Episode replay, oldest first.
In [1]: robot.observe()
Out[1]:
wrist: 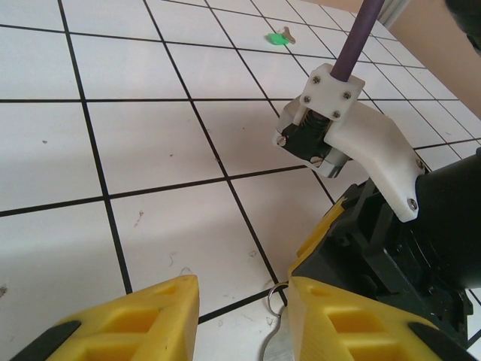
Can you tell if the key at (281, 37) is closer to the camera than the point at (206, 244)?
No.
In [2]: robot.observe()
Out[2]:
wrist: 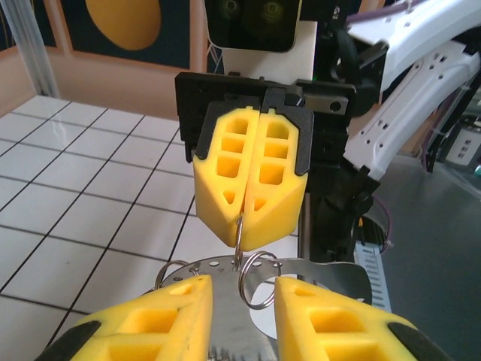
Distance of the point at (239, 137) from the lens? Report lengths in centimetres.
13.7 cm.
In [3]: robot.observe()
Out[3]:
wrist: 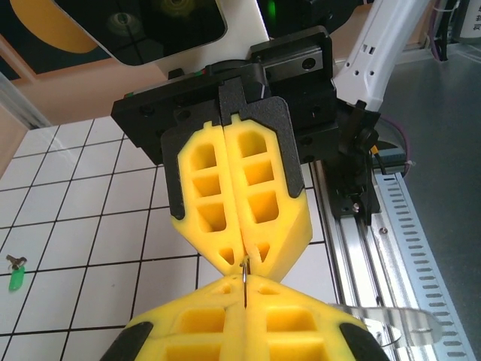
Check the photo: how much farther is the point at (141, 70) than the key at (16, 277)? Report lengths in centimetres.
19.9 cm.
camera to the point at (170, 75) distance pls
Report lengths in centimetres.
13.9 cm.
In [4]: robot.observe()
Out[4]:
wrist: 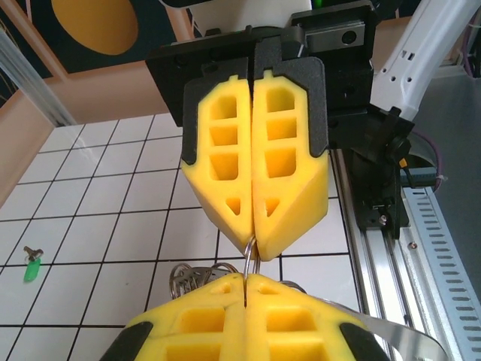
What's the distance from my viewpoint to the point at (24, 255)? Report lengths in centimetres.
54.4 cm.
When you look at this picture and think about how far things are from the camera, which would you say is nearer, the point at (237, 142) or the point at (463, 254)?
The point at (237, 142).
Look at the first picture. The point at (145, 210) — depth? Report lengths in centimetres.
21.7 cm.
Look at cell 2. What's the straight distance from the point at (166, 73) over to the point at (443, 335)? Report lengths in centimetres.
75.9 cm.
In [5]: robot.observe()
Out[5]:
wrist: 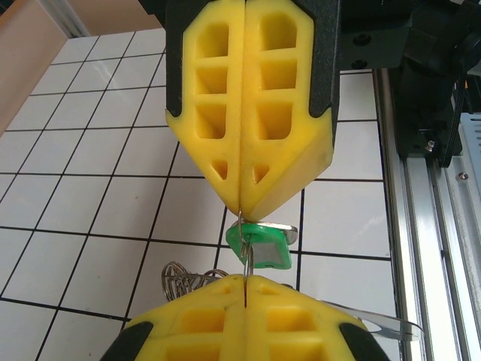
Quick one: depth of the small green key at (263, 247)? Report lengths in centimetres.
10.8 cm.
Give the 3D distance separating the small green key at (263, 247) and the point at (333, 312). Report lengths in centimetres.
4.3 cm.
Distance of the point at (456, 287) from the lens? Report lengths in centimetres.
29.9 cm.
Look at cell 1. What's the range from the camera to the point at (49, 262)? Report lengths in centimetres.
17.5 cm.
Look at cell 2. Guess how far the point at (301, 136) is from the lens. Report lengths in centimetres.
13.8 cm.
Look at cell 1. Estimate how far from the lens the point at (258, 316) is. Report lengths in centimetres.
20.1 cm.
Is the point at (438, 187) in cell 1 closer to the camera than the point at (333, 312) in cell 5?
No.
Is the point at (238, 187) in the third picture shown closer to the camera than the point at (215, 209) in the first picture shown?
Yes.
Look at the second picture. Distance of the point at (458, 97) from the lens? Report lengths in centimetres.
62.5 cm.
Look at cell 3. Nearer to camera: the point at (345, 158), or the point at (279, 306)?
The point at (279, 306).
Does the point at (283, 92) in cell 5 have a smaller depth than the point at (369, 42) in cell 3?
Yes.
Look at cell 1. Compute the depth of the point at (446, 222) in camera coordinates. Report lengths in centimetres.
12.6 cm.
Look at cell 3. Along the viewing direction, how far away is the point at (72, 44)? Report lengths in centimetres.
67.0 cm.
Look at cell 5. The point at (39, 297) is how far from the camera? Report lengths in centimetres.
39.4 cm.
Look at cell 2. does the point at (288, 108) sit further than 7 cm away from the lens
Yes.
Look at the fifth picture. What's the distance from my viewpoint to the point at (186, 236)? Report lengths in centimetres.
39.2 cm.
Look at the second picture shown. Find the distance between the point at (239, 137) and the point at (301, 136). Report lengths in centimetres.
2.9 cm.
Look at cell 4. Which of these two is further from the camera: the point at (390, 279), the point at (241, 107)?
The point at (390, 279).
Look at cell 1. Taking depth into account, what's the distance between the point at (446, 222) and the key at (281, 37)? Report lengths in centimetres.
41.5 cm.
